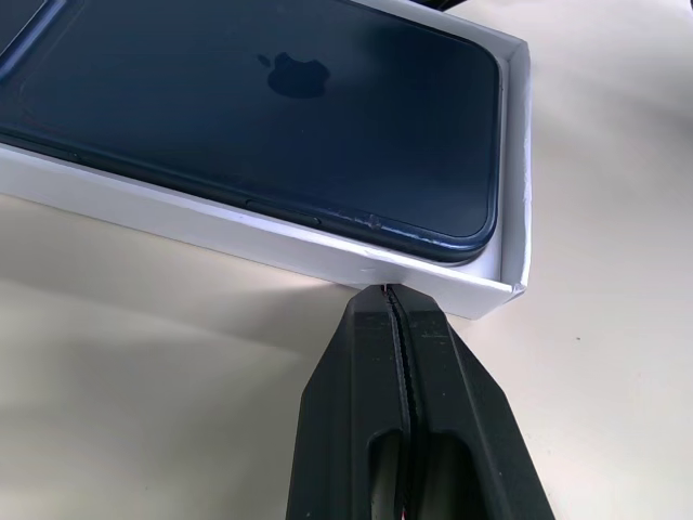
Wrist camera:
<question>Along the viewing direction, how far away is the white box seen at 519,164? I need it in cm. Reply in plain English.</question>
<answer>The camera is separated from the white box seen at 519,164 by 12.2cm.</answer>
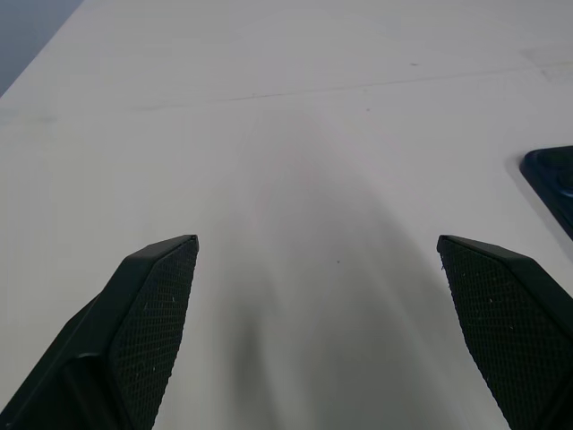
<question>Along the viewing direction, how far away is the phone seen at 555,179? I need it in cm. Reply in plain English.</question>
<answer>The camera is separated from the phone seen at 555,179 by 18.5cm.</answer>
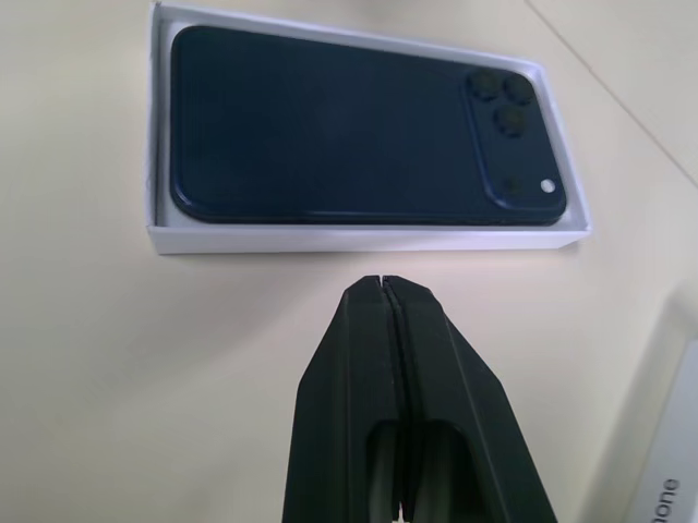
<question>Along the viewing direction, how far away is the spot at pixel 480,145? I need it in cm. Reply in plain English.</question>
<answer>The camera is separated from the spot at pixel 480,145 by 19.0cm.</answer>
